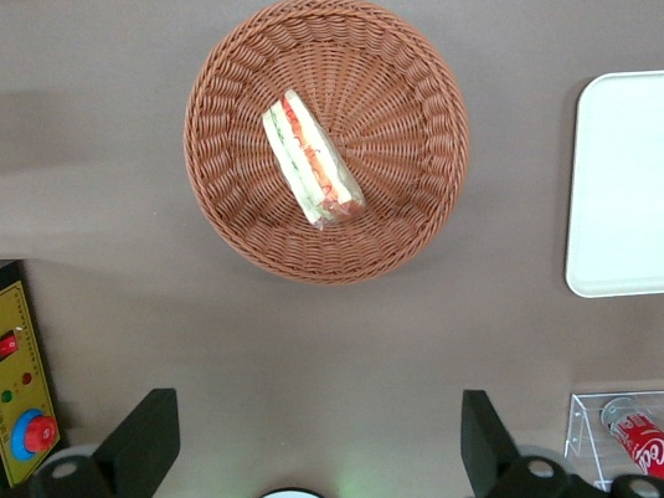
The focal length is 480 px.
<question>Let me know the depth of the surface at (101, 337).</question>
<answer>63.8 centimeters.</answer>
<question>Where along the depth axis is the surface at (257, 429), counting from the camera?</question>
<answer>Its depth is about 67.5 centimeters.</answer>
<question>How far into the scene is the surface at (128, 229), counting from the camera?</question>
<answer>Maybe 58.9 centimeters.</answer>
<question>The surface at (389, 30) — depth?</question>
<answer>Depth: 45.2 centimeters.</answer>
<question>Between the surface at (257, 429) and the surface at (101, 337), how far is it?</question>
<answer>My estimate is 24.0 centimeters.</answer>
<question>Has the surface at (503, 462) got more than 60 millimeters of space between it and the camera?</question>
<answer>yes</answer>
